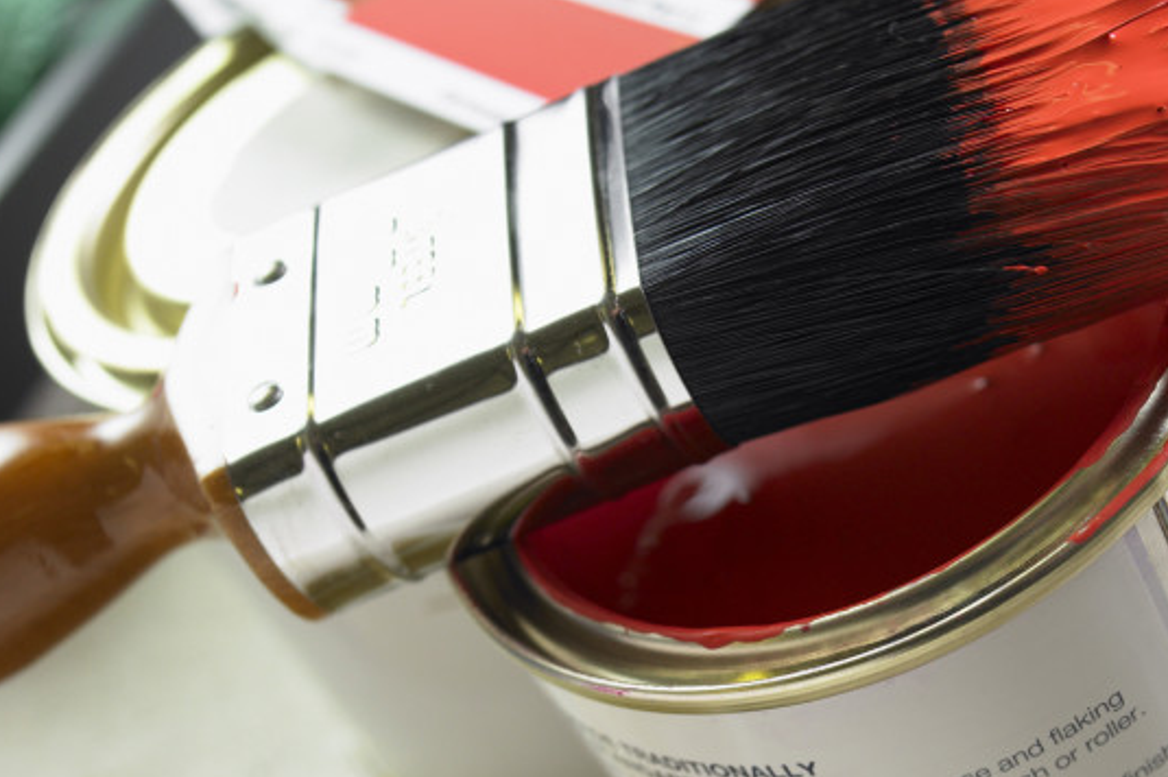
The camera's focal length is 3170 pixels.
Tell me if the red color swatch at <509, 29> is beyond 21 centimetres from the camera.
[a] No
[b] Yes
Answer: [b] Yes
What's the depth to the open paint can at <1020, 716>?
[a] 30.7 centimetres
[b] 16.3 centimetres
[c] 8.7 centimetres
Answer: [a] 30.7 centimetres
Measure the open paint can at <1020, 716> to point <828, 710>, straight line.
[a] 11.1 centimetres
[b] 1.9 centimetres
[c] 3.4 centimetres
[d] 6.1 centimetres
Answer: [b] 1.9 centimetres
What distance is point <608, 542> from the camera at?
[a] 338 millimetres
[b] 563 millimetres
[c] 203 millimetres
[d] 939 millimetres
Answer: [a] 338 millimetres
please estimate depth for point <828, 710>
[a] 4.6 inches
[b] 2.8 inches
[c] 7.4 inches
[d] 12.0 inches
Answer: [d] 12.0 inches
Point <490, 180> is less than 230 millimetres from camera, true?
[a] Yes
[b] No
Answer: [b] No
